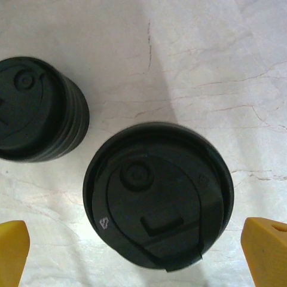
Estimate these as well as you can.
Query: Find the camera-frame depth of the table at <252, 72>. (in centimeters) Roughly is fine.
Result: Looks like 23 centimeters.
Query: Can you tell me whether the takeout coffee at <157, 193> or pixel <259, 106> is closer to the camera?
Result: It looks like the takeout coffee at <157, 193> is nearer.
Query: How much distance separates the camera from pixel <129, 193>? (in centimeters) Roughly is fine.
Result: 13 centimeters, roughly.
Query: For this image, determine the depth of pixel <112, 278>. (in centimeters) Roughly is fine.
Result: Pixel <112, 278> sits about 28 centimeters away.
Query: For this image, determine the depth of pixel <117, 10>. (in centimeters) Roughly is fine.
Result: I'd estimate 22 centimeters.
